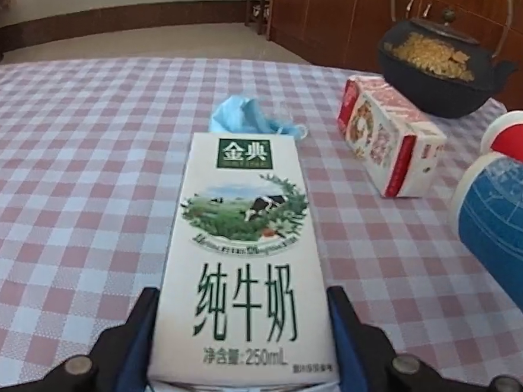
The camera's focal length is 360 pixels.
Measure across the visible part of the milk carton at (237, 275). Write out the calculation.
Real span: about 5.1 cm
Edge pixels: (164, 275), (322, 277)
Span in the image = sqrt((322 - 164)^2 + (277 - 275)^2) = 158 px
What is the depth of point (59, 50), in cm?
195.7
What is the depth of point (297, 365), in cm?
9.3
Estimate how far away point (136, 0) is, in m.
2.169
